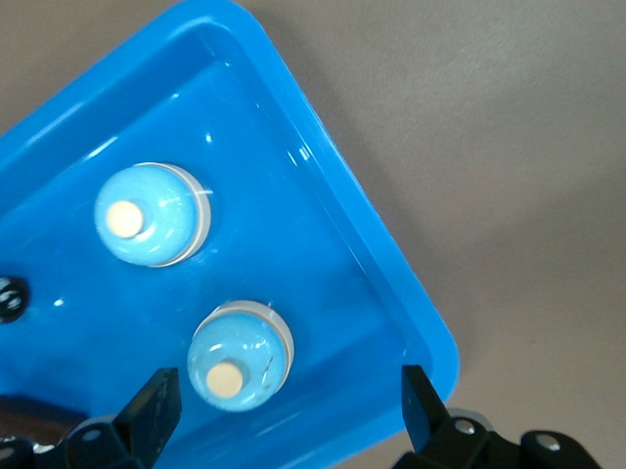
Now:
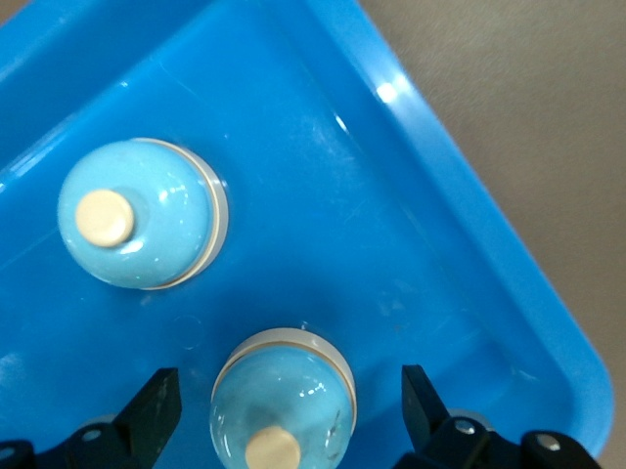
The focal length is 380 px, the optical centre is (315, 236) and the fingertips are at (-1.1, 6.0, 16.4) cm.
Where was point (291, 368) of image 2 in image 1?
[245, 327]
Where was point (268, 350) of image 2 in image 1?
[231, 314]
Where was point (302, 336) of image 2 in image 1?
[256, 306]
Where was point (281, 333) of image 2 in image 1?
[242, 304]
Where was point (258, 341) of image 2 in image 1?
[227, 307]
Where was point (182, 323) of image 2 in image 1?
[176, 291]
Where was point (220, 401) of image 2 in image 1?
[195, 344]
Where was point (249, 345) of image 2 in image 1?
[221, 310]
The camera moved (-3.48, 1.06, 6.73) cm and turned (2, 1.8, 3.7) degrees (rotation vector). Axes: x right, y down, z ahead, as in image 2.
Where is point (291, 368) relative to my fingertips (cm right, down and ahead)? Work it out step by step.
Match in image 1: (245, 327)
Lens distortion: small
With the camera's turn undone = (245, 327) rotated by (-2, -1.8, -3.7) degrees = (238, 347)
Disparity in x = 238 - 291 = -53 px
Pixels from centre = 238 - 315 = -77 px
Depth = (focal length * move right - pixels from centre * move ahead) / disparity = (380 * (-3.48) - (-77) * 6.73) / (-53) = (-1322.4 - (-518.21)) / (-53) = -804.19 / (-53) = 15.2 cm
Right of the camera = (x - centre x) * depth / focal length = (291 - 315) * 15.2 / 380 = -1.0 cm
Down from the camera = (y - centre y) * depth / focal length = (368 - 236) * 15.2 / 380 = 5.3 cm
Offset = (right, down, depth) - fingertips = (-1.0, 5.3, 15.2) - (-1.1, 6.0, 16.4) = (0.1, -0.7, -1.2) cm
Is that point where the fingertips would close? yes
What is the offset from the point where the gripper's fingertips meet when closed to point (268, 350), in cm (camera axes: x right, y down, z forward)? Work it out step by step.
Match in image 1: (231, 314)
Lens distortion: small
With the camera's turn undone = (231, 314) rotated by (-2, -1.8, -3.7) degrees = (223, 334)
Disparity in x = 223 - 268 = -45 px
Pixels from centre = 223 - 315 = -92 px
Depth = (focal length * move right - pixels from centre * move ahead) / disparity = (380 * (-3.48) - (-92) * 6.73) / (-45) = (-1322.4 - (-619.16)) / (-45) = -703.24 / (-45) = 15.6 cm
Right of the camera = (x - centre x) * depth / focal length = (268 - 315) * 15.6 / 380 = -1.9 cm
Down from the camera = (y - centre y) * depth / focal length = (350 - 236) * 15.6 / 380 = 4.7 cm
Offset = (right, down, depth) - fingertips = (-1.9, 4.7, 15.6) - (-1.1, 6.0, 16.4) = (-0.8, -1.3, -0.8) cm
Is that point where the fingertips would close? maybe
